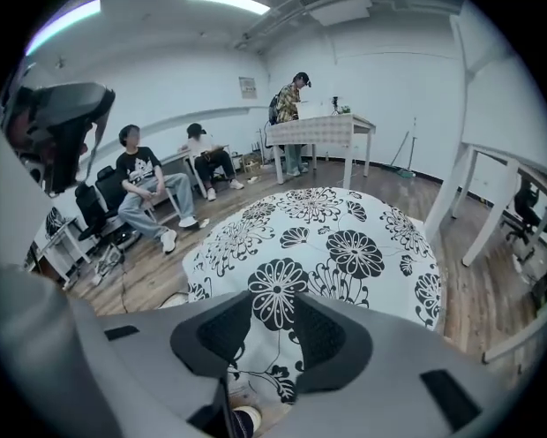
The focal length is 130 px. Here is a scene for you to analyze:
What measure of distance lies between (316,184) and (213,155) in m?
1.60

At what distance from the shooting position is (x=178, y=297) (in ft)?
1.93

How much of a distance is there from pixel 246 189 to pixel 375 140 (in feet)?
8.38

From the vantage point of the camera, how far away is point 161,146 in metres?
1.82

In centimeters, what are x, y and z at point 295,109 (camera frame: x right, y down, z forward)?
(31.1, -155.2, 158.1)

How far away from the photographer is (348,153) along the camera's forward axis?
102.6 centimetres

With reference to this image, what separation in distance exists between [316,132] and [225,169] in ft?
4.50

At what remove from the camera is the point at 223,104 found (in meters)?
2.25

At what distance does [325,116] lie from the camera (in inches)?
37.80

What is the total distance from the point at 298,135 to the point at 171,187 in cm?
142.1

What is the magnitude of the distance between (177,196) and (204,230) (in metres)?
0.47

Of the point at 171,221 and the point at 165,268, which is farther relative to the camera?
the point at 171,221

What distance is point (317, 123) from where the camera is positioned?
1047 mm

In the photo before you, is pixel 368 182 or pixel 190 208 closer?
pixel 190 208

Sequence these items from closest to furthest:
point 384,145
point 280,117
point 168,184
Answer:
1. point 168,184
2. point 280,117
3. point 384,145

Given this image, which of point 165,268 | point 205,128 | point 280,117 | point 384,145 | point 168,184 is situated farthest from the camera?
point 205,128

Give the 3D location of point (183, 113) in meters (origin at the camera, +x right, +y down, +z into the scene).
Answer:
(-1.657, -2.002, 1.821)

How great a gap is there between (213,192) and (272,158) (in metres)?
2.48

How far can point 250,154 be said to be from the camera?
2964mm

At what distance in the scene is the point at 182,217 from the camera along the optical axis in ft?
3.83

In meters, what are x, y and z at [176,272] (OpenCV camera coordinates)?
(-0.667, 0.364, 0.748)

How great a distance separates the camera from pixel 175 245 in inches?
39.39
